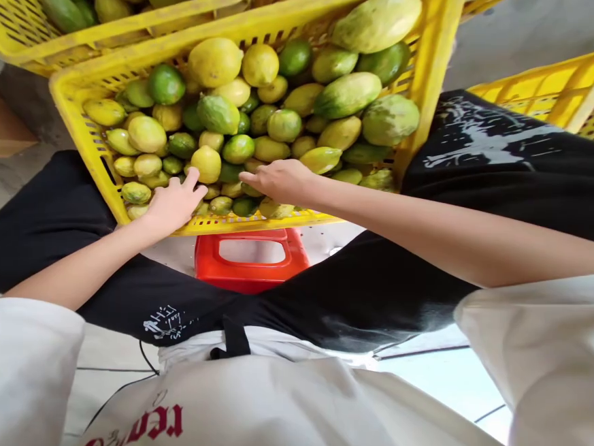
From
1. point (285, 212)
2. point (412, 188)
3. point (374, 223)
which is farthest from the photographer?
point (285, 212)

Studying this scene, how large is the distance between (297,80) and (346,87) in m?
0.11

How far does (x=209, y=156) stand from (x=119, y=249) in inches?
9.00

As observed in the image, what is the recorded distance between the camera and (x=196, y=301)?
0.30 meters

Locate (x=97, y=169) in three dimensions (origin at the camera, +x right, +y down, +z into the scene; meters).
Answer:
(-0.322, -0.127, 0.268)

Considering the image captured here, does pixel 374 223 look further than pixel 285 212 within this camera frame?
No

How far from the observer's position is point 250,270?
1.492ft

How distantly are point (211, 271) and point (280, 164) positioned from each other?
305 millimetres

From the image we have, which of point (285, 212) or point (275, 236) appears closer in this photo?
point (285, 212)

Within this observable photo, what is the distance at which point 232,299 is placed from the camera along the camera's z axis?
1.146 ft

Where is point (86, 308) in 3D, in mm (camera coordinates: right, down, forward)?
(-282, 163, 206)

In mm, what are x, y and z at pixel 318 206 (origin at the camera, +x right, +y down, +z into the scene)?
(19, -24, 259)

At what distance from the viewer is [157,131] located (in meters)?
0.29

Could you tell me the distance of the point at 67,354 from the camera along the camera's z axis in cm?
11.3

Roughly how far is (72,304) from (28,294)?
1.82 inches

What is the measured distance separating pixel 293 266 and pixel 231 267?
13.4 cm

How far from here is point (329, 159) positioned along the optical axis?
0.35 meters

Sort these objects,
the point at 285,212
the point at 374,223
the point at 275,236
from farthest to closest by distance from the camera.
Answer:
1. the point at 275,236
2. the point at 285,212
3. the point at 374,223

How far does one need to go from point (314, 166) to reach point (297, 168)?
78 mm

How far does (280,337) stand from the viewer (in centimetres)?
29.2

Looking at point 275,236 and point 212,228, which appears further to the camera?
point 275,236

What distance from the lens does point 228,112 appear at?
28.6 cm

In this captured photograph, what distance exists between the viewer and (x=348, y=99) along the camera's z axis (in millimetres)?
321
